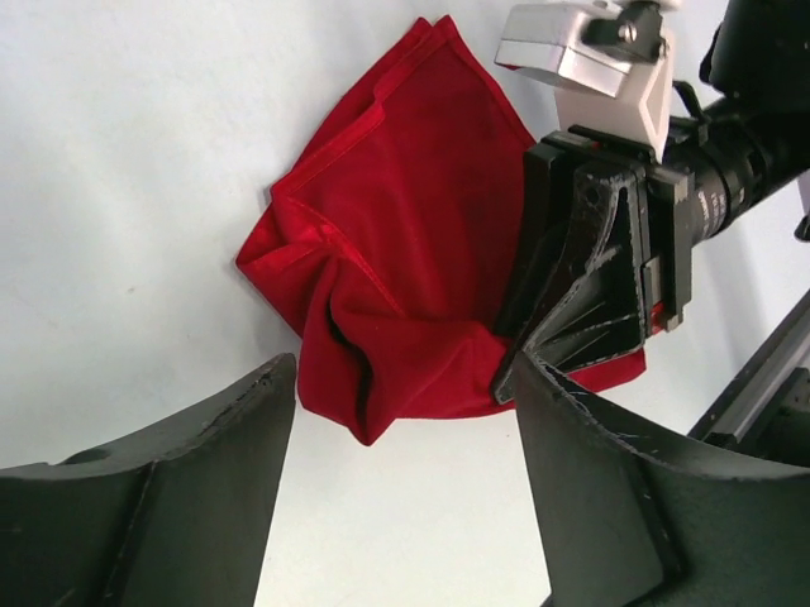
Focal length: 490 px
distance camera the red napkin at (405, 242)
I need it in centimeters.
The picture puts the red napkin at (405, 242) at a depth of 24.4 centimetres.

